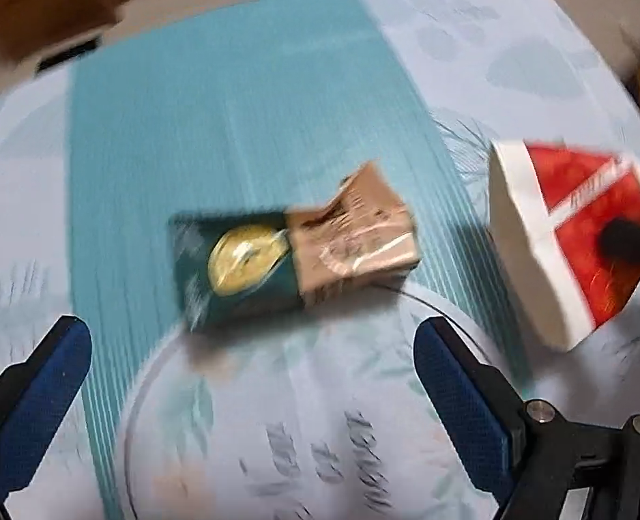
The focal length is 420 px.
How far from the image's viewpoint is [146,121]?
0.235 m

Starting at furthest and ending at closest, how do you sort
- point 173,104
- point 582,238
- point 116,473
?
1. point 173,104
2. point 116,473
3. point 582,238

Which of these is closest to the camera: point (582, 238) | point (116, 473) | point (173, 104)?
point (582, 238)

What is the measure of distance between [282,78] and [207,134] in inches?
2.32

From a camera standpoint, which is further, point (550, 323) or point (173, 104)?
point (173, 104)

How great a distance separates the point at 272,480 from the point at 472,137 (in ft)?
0.692

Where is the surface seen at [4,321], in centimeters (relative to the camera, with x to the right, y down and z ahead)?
(-18.5, 4.4, 19.8)

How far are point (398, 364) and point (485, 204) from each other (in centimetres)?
9.7

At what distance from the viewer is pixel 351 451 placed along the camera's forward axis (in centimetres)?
18.3

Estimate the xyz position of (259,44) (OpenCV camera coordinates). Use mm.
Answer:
(-37, -142, 251)

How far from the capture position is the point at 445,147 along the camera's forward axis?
227 millimetres

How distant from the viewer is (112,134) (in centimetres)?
23.3

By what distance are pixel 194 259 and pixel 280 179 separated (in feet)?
0.243

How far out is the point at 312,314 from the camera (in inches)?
7.95

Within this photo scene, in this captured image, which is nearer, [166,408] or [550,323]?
[550,323]

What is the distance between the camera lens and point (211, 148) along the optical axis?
0.749 feet

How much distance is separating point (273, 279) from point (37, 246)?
156 mm

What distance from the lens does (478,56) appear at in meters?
0.247

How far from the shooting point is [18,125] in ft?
0.783

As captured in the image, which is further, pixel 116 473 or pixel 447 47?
pixel 447 47

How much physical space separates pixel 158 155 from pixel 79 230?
0.065m

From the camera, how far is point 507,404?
0.082 m

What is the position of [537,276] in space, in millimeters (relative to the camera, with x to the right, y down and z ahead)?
(87, 9, 152)
